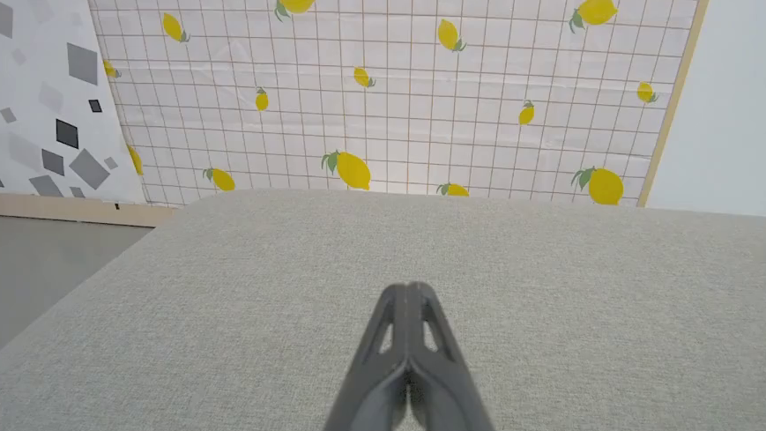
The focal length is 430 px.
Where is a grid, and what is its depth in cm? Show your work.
Position in the image: (429, 126)
Edges: (112, 86), (673, 84)
Size in the image = √((673 - 112)² + (86 - 84)²) = 561 px
Actual size ≈ 125.4 cm
Distance from the camera = focal length · actual size / size in the image = 430 · 125.4 / 561 = 96.1 cm
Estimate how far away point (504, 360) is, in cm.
28.7
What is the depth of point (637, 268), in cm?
37.1
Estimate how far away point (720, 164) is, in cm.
107.0
